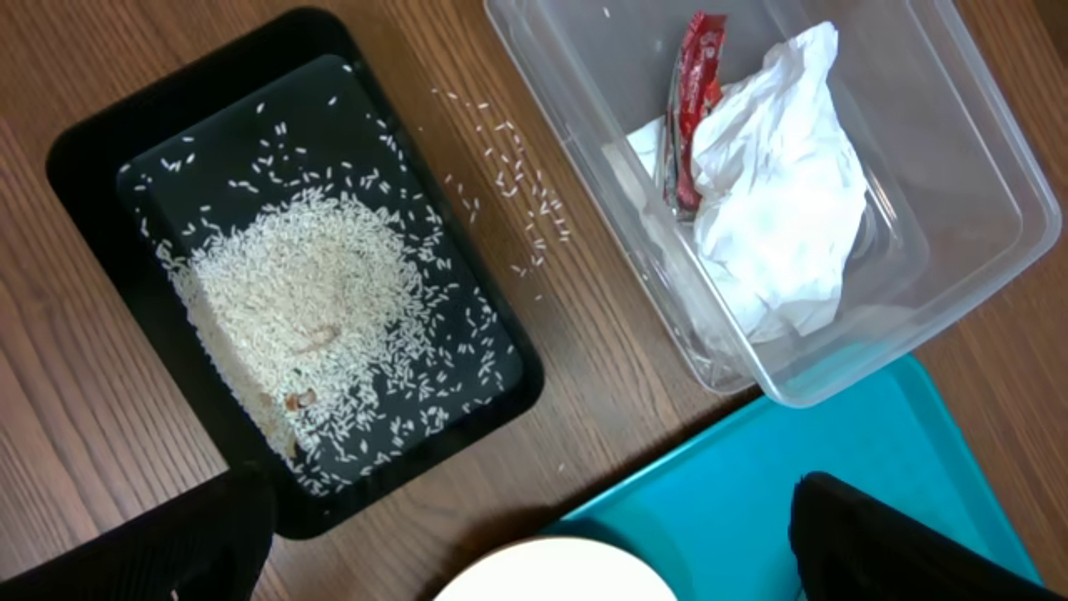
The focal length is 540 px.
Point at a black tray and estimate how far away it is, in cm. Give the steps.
Position in the image: (297, 50)
Endpoints: (178, 74), (418, 473)
Size in the image = sqrt((418 - 178)^2 + (473 - 74)^2) = 466 px
Actual size ≈ 27.4 cm
Depth = focal length * actual size / size in the image = 540 * 27.4 / 466 = 31.8 cm
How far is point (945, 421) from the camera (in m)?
0.378
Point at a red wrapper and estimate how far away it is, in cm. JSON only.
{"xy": [695, 85], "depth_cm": 34.2}
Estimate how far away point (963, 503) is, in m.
0.388
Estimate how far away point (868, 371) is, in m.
0.268
